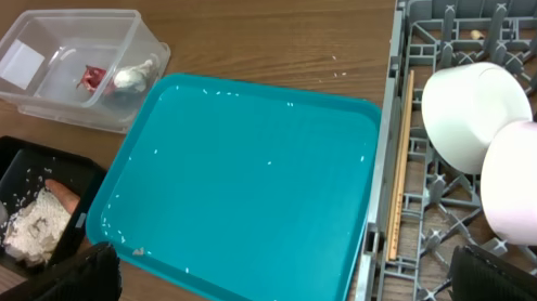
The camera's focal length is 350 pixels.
1. The teal tray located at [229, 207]: left or right of the hand?
Left
2. Along the gripper's pointing direction, how far is the fingertip plane from the teal tray?
0.330 m
3. Must the end effector translate rightward to align with the white bowl located at [475, 101]? True or false?
True
4. How much reach is still needed along the approach axis to get level with the white bowl located at [475, 101]?
0.237 m
